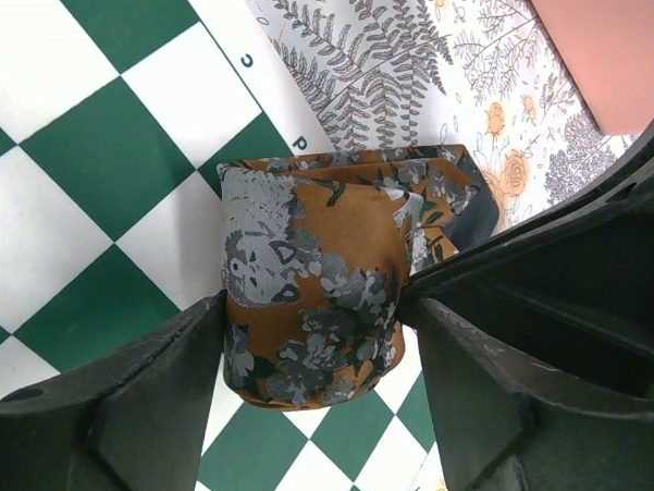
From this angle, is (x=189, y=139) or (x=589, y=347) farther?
(x=189, y=139)

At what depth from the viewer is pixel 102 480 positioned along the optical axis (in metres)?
0.070

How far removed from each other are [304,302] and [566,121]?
309 millimetres

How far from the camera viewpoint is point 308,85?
194 millimetres

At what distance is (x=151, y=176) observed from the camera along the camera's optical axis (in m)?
0.151

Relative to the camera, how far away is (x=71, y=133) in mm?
136

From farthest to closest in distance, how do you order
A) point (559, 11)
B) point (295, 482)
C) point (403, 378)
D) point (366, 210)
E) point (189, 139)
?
point (559, 11)
point (403, 378)
point (295, 482)
point (189, 139)
point (366, 210)

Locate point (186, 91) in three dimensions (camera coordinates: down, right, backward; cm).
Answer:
(-5.2, -4.8, -15.9)

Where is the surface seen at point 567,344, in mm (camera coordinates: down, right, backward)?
(30, 73, -141)

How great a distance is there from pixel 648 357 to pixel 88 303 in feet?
0.527

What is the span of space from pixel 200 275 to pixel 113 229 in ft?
0.108

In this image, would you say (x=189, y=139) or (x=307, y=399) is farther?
(x=189, y=139)

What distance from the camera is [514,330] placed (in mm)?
148

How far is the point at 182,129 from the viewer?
15.8 cm

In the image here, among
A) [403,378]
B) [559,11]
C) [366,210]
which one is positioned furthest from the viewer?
[559,11]

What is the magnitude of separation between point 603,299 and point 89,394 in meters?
0.134

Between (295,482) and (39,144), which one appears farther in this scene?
(295,482)

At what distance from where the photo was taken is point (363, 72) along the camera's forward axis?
0.215 m

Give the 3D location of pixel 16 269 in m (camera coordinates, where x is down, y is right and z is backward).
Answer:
(0.007, -0.085, -0.127)

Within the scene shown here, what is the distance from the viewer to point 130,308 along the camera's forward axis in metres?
0.147

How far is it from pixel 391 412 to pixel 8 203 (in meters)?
0.179

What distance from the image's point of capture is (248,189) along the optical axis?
12.8 cm

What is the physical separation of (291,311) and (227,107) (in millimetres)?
83
